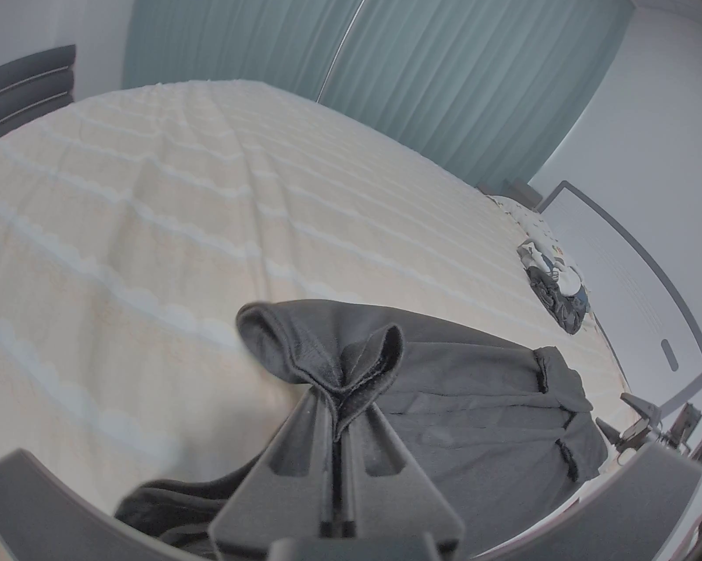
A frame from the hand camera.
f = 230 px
Query: Would point (151, 390) be more than 0.04 m from the camera in this shot?
Result: yes
Query: Would point (138, 161) be more than 0.4 m from the camera in this shot?
Result: no
Query: Would point (239, 84) be more than 0.3 m from the camera in this shot?
Result: yes
Query: Would point (234, 316) be more than 0.1 m from the camera in this shot?
Result: yes
Query: Would point (475, 425) be more than 0.4 m from the camera in this shot?
Result: no
Query: Would point (172, 305) be more than 0.07 m from the camera in this shot?
Result: yes
